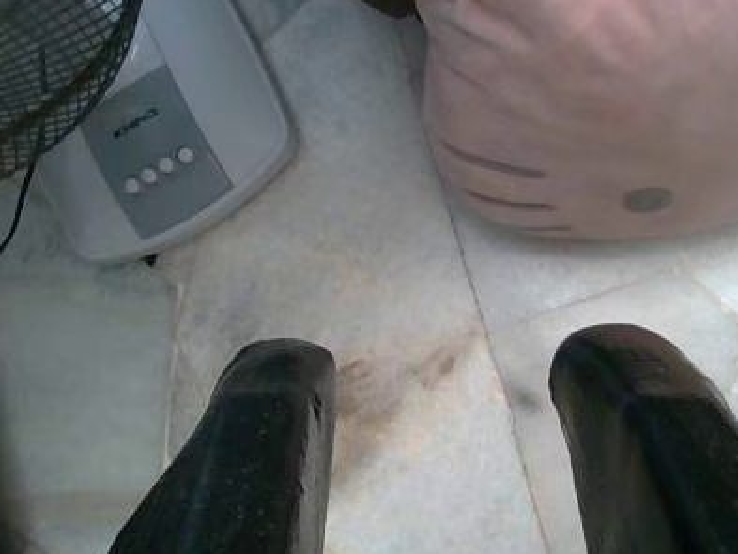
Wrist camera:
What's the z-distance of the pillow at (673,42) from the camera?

approximately 36.3 centimetres

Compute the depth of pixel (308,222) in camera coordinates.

approximately 68.1 centimetres

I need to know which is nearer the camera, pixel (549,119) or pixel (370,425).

pixel (549,119)

